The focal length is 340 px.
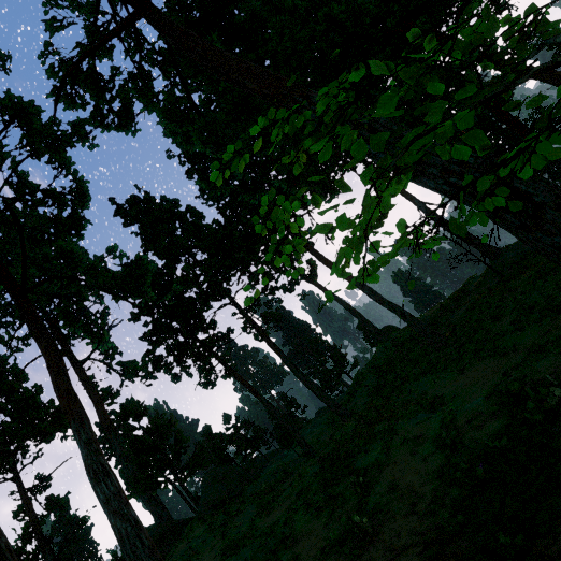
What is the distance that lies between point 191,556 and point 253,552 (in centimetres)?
862

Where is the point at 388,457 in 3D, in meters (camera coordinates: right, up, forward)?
(4.51, -7.49, 14.30)

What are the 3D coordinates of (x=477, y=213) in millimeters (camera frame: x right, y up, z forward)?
(1483, 495, 2753)

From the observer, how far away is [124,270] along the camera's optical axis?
42.1 ft

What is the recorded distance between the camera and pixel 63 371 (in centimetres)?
1088

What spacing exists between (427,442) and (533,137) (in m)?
13.2

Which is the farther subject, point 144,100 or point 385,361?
point 385,361

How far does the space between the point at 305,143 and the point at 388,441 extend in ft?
52.4

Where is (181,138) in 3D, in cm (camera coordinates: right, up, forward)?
(-375, 526, 1303)

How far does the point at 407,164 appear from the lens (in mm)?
1988

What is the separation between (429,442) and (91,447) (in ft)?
37.9

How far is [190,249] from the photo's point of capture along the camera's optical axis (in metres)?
31.5

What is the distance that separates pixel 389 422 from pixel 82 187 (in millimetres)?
19445

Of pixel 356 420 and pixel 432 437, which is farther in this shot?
pixel 356 420

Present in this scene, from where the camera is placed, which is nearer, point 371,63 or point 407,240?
point 371,63

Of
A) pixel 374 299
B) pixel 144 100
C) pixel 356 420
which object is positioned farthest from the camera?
pixel 374 299

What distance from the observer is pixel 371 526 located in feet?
33.5

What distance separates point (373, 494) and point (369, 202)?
43.9ft

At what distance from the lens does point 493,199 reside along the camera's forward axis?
2.59 metres

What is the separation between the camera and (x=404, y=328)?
35.9 meters

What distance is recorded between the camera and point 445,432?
12.2 metres

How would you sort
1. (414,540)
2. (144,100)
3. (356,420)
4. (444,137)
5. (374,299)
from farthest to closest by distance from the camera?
(374,299)
(356,420)
(144,100)
(414,540)
(444,137)

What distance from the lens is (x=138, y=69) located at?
552 inches
